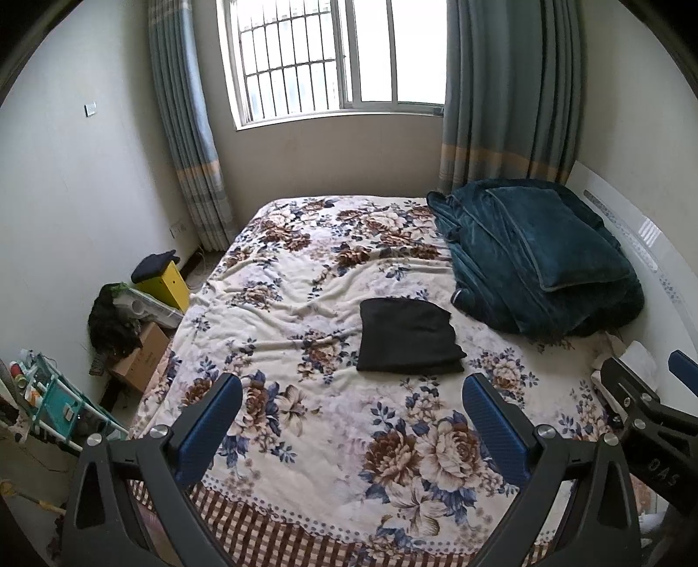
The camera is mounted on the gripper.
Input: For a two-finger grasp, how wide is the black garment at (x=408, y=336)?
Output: Around 0.288 meters.
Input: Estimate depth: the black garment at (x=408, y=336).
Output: Around 0.763 meters.
